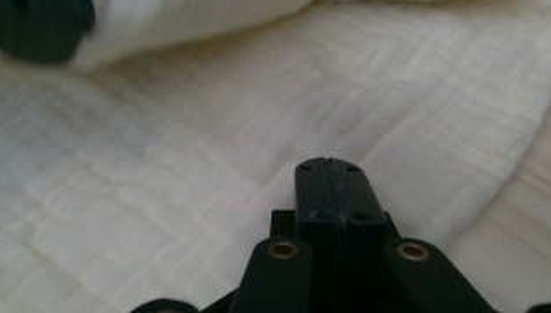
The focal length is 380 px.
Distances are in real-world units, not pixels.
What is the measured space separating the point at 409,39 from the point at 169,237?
11.2 cm

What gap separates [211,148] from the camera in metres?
0.126

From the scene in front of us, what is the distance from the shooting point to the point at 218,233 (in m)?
0.112

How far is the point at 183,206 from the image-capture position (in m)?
0.117

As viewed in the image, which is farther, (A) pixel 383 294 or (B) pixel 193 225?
(B) pixel 193 225

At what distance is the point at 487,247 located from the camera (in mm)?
106

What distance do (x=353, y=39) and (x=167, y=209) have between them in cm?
9.2

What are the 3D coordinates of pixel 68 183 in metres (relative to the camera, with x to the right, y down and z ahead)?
(-0.066, 0.009, 0.123)

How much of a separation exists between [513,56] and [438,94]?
3.5 cm

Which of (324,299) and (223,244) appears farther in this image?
(223,244)

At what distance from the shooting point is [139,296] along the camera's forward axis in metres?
0.105

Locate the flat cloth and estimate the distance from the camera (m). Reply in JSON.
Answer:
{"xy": [138, 169], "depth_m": 0.124}

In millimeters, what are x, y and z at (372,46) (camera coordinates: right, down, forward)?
(37, -42, 143)

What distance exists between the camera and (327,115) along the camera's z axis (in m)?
0.129

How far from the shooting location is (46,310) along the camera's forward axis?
4.13 inches

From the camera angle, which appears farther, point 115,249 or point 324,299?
point 115,249

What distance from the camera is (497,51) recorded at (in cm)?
13.8

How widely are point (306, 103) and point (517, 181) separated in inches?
2.82
